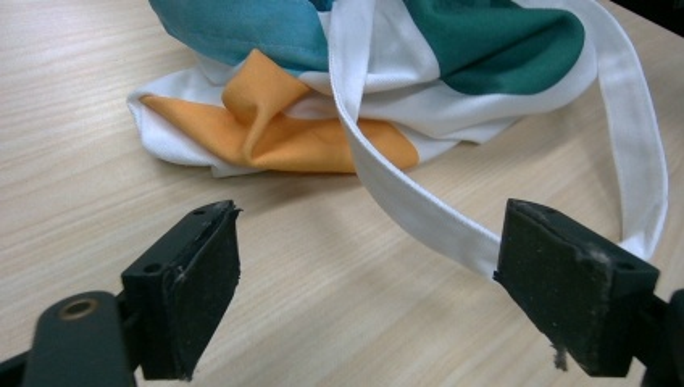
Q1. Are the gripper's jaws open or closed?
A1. The gripper's jaws are open, with a wide gap between them.

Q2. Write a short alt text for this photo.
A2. A black robot gripper reaches toward a crumpled, multicoloured fabric item with a white strap on a wooden-looking table.

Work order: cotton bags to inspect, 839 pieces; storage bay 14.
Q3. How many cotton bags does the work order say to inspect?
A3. 839 pieces

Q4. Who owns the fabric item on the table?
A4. The photo can't show who owns it.

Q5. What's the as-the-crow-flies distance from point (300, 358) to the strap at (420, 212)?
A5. 74 millimetres

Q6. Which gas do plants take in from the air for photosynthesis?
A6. Carbon dioxide

